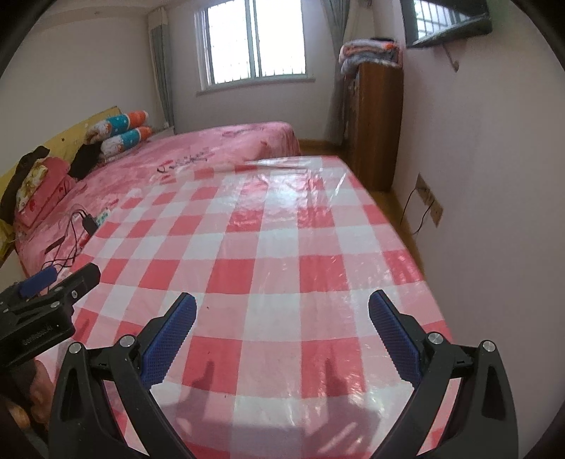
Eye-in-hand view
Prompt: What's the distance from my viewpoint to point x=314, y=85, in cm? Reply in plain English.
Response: In camera coordinates, point x=314, y=85 has a depth of 205.9 cm.

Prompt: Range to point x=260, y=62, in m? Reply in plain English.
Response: In this image, the depth of point x=260, y=62 is roughly 2.055 m.

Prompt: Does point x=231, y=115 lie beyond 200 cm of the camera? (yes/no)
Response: Yes

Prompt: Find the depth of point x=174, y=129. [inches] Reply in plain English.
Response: Point x=174, y=129 is at a depth of 102.5 in.

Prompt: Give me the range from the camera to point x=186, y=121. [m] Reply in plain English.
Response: The estimated depth of point x=186, y=121 from the camera is 2.528 m.

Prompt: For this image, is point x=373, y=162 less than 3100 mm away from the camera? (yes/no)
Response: Yes

